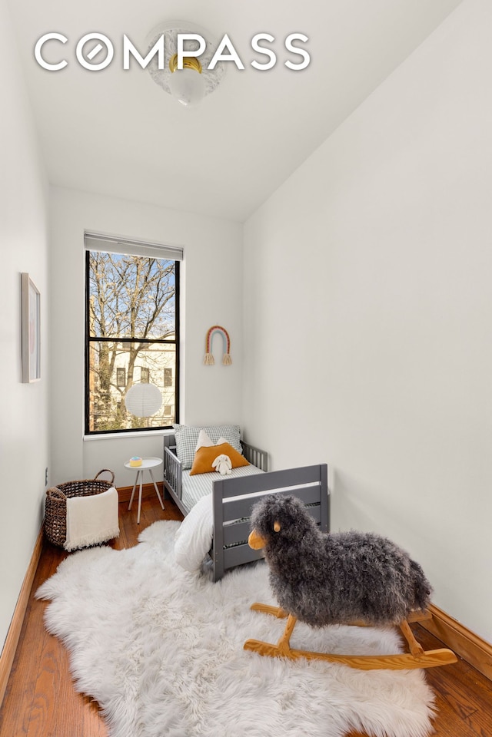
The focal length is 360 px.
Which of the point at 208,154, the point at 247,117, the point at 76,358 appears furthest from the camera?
the point at 76,358

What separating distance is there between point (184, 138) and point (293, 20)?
3.21 ft

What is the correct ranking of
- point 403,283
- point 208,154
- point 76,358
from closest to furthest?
point 403,283, point 208,154, point 76,358

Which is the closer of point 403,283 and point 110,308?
point 403,283

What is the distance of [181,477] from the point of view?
274 centimetres

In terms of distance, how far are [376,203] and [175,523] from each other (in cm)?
253

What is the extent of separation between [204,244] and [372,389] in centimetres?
229

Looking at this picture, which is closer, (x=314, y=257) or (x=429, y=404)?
(x=429, y=404)

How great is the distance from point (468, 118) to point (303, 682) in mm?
2287

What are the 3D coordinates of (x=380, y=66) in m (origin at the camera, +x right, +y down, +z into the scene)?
(0.67, -1.51, 1.80)

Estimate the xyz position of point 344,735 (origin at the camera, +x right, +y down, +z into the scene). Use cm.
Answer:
(32, 119, 117)

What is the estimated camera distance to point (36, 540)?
7.50ft

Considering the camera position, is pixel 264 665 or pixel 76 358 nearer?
pixel 264 665

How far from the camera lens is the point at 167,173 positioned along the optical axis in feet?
9.11

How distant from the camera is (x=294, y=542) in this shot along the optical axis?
4.74 feet

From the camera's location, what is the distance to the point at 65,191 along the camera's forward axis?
2.99 metres

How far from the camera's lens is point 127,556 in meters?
2.25

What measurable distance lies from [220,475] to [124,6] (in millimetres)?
2728

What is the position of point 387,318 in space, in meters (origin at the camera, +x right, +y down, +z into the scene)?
(0.73, -0.26, 1.88)

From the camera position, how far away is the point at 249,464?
3135 mm

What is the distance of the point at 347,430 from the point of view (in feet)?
7.07

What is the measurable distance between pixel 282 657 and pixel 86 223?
3257 mm

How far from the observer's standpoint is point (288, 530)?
1.45 m
